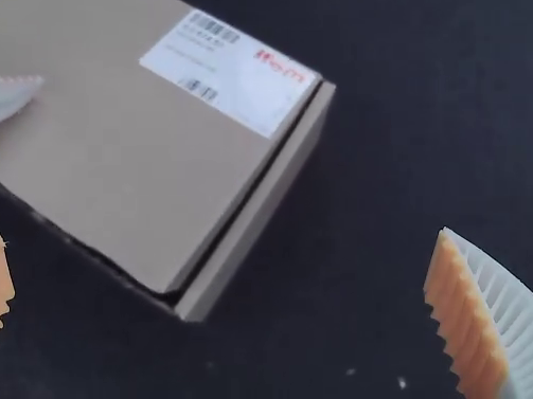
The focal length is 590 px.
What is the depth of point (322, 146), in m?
0.349
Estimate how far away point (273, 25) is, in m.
0.375
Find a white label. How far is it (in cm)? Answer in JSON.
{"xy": [231, 71], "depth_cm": 26.6}
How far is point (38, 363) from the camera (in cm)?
32.2
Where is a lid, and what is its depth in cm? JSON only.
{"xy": [121, 130], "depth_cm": 26.0}
